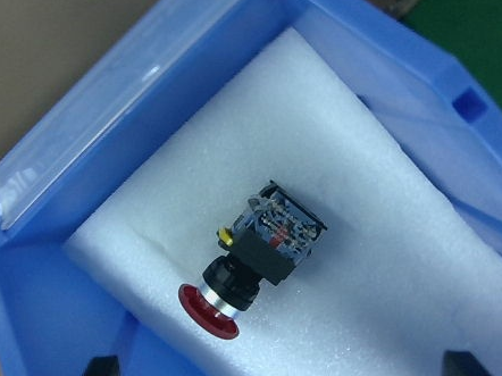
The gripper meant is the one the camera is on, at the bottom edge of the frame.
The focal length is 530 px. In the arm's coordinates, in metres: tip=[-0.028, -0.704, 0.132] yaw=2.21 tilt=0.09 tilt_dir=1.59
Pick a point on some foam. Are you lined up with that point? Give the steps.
Foam: pixel (332, 360)
Spot straight below the gripper: (246, 258)
Offset right in the image ≈ 0.051 m
Offset up in the image ≈ -0.073 m
Image right, in the arm's axes = (cos(yaw), sin(yaw)) = (cos(2.21), sin(2.21)) = (-0.597, 0.803)
Image up, in the arm's axes = (-sin(yaw), cos(yaw)) = (-0.803, -0.597)
Move = offset right · image right + offset up · image up = 0.051 · (-0.597, 0.803) + (-0.073) · (-0.803, -0.597) = (0.028, 0.085) m
New position = tip + move = (-0.028, -0.704) + (0.028, 0.085) = (0.000, -0.619) m
Length of the move = √(0.028² + 0.085²) = 0.089 m
Lined up (within 0.02 m)? 0.089 ≥ 0.02, so no
